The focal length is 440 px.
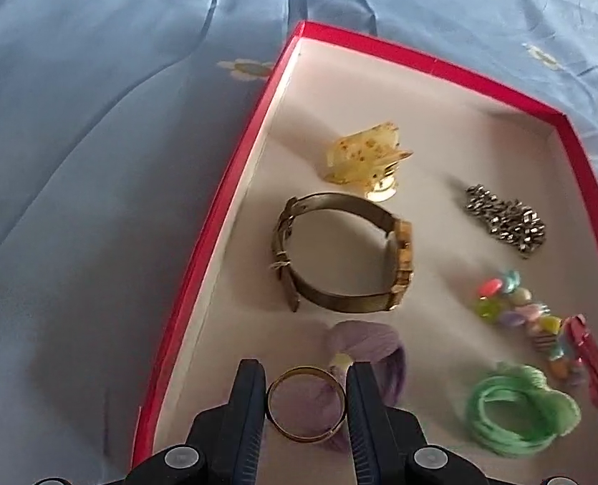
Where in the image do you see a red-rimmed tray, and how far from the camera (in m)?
[210,251], 0.162 m

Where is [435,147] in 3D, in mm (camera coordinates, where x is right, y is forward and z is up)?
(83, 259, 59)

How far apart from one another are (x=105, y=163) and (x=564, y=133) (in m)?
0.303

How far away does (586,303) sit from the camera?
20.8cm

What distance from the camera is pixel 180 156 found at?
7.92 inches

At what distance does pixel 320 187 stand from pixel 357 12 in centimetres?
21.1

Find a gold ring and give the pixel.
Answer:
(305, 405)

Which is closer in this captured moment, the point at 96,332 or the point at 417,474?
the point at 417,474

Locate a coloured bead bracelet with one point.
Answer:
(522, 312)

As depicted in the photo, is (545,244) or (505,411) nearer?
(505,411)

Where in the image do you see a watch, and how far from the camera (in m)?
(346,255), 0.195 m

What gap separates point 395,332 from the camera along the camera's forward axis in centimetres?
16.4

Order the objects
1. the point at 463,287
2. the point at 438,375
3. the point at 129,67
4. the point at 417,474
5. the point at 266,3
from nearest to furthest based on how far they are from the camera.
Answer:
the point at 417,474, the point at 438,375, the point at 463,287, the point at 129,67, the point at 266,3

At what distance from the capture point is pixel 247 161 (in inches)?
7.74

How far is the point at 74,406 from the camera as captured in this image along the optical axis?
0.420 ft

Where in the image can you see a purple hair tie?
(375,348)

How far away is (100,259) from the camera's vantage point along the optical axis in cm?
16.0

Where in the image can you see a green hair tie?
(518, 412)

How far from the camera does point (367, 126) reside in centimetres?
25.5

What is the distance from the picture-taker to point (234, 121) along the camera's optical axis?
0.228m

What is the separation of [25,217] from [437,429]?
0.609 feet

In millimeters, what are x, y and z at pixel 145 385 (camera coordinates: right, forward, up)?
(-53, 140, -49)

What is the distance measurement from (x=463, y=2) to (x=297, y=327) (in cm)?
40.1
